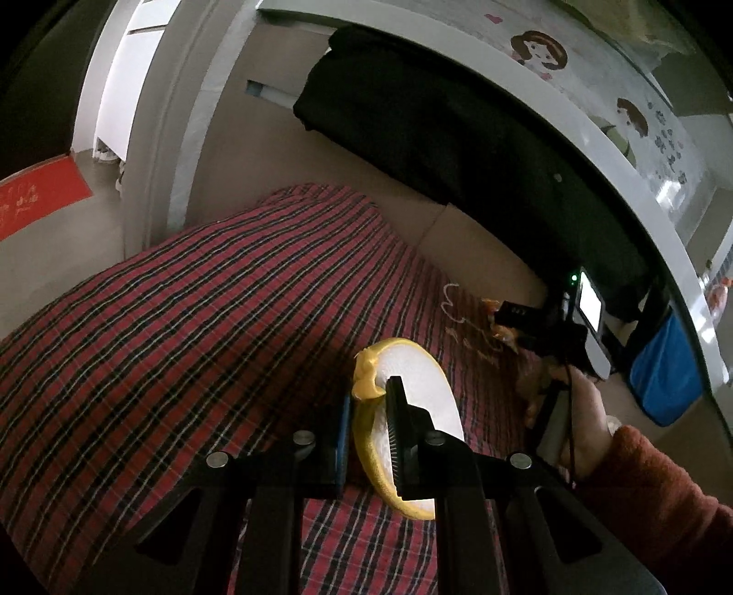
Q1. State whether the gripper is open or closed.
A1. The gripper is open.

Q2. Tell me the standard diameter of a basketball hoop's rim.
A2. A standard basketball rim is 18 inches, or about 46 centimeters, in diameter.

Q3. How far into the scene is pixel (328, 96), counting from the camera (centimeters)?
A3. 30.0

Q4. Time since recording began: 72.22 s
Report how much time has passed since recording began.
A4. 72.22 seconds have passed since recording began.

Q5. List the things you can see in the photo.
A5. In view are a red and black plaid fabric surface, a white object with a yellow rim, a black garment, a blue bag-like item, a hand holding a black device with a lit screen, a sleeve, and black gripper jaws.

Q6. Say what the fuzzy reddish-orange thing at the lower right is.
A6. It is the sleeve on a person's arm.

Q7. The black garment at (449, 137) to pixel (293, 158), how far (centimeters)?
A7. 25.8

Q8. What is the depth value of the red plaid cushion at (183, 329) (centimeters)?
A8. 15.0

